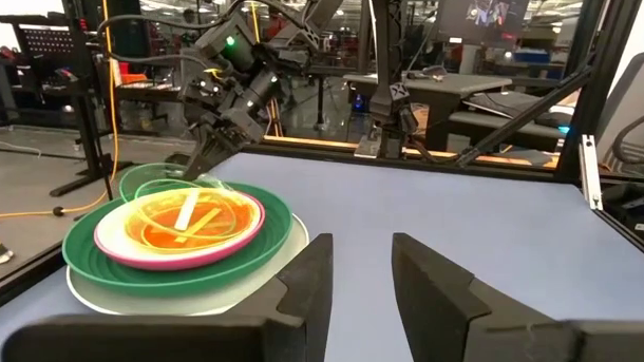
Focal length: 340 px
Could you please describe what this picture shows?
A gripper's dark fingers reach over a pale table with a stack of colourful round dishes on the left, with a robot arm and a cluttered workspace behind.
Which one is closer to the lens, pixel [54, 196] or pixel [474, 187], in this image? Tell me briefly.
Looks like pixel [474, 187].
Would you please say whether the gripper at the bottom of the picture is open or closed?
It is open.
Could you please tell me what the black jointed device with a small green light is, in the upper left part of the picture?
It is a robot arm.
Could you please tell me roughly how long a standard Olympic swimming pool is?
About 50 metres.
